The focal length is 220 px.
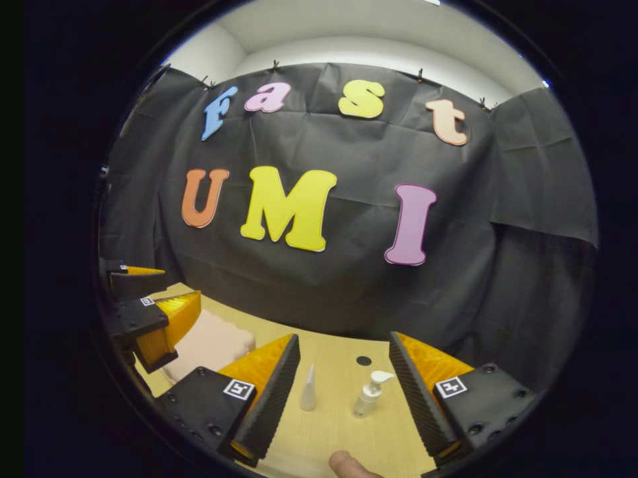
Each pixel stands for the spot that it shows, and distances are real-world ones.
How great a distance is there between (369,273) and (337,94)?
864 millimetres

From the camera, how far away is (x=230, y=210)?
0.85m

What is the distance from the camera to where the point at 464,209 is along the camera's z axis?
2.334 feet

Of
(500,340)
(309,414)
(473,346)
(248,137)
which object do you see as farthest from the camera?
(248,137)

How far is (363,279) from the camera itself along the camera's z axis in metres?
0.73

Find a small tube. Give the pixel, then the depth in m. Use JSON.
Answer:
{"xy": [308, 390], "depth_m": 0.324}

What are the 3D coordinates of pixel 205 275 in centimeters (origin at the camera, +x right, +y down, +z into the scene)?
(-52.6, 17.7, 89.7)

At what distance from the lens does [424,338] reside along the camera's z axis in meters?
0.70

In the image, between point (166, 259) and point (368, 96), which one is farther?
point (166, 259)

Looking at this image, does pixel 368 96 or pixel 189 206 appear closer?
pixel 368 96

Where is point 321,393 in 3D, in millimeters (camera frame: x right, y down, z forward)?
(-6, 460, 441)

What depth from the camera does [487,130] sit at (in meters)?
0.70

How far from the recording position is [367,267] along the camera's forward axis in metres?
0.72

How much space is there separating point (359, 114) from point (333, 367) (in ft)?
3.46

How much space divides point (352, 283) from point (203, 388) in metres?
0.70

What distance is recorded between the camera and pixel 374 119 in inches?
29.27

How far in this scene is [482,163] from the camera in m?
0.72

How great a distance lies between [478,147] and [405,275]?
731 mm
